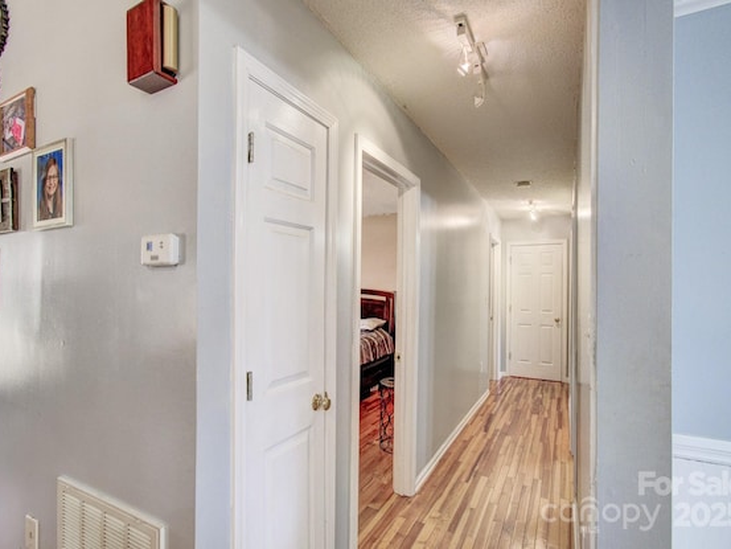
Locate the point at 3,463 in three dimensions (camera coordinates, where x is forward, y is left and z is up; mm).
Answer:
(1470, 1486, -774)

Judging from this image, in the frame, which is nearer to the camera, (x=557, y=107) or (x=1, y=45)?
(x=1, y=45)

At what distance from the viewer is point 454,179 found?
3.50 m

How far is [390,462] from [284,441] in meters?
1.85

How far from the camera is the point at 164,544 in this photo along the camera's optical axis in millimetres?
1016

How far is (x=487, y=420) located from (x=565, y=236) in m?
3.19

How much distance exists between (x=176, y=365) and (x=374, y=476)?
2121 millimetres

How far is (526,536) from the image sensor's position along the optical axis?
2127mm

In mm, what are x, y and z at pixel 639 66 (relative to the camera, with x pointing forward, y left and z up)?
(843, -598, 456)

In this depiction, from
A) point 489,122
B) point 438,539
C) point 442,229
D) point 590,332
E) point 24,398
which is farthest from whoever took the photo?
point 442,229

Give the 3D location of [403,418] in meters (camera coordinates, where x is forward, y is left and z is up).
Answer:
(2.48, -0.25, -0.95)

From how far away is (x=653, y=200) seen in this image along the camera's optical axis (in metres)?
0.83

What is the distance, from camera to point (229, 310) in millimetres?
1082

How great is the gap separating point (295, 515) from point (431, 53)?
2.05m

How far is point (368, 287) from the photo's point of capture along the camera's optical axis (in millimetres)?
5752

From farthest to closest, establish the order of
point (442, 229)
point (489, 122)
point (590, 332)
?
1. point (442, 229)
2. point (489, 122)
3. point (590, 332)

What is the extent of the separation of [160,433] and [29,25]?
161 centimetres

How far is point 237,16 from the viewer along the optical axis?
1123mm

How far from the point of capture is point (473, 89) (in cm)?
211

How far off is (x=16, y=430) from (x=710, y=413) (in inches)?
94.7

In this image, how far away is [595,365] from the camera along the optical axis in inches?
34.8

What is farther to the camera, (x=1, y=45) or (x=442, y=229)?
(x=442, y=229)

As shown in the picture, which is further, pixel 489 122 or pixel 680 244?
pixel 489 122
